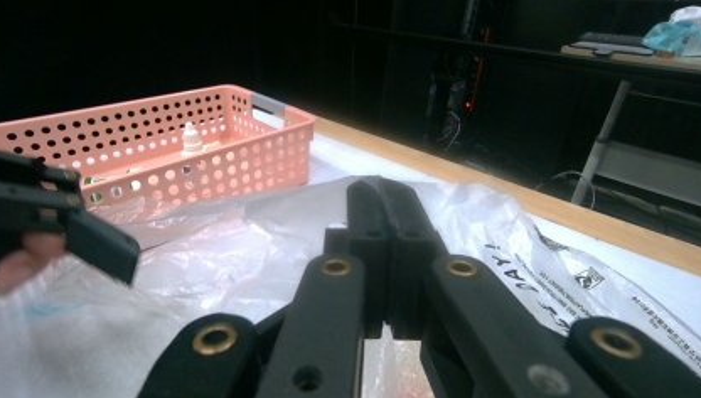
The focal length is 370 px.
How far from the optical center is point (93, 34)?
2.897ft

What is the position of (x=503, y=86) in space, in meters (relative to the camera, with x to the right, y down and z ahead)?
(0.736, -0.542, 1.769)

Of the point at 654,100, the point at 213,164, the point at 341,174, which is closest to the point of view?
the point at 213,164

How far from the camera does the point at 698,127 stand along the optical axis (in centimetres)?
122.8

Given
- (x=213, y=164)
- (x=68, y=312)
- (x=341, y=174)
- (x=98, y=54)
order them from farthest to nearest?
(x=98, y=54) > (x=341, y=174) > (x=213, y=164) > (x=68, y=312)

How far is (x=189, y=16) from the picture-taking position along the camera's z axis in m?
1.046

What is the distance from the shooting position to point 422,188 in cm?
40.1

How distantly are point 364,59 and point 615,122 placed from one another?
3.319 ft

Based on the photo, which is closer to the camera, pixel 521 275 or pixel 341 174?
pixel 521 275

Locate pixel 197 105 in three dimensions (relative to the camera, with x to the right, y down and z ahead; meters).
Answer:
(-0.220, -0.135, 0.525)

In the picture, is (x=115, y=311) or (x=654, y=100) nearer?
(x=115, y=311)

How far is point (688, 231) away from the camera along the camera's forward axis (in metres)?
1.454

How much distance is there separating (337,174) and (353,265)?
1.356ft

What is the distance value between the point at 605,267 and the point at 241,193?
0.337m

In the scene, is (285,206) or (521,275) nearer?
(521,275)

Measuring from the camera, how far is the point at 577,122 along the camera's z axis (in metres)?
1.522

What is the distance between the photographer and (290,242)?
346 mm

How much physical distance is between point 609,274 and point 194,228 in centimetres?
35.1

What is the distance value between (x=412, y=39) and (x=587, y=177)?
92.9 cm

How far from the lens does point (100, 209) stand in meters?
0.295

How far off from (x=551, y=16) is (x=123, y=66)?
1.671 meters

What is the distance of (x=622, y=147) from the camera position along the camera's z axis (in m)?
1.389

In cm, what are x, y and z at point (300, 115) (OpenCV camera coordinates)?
(-5.9, -9.9, 43.3)
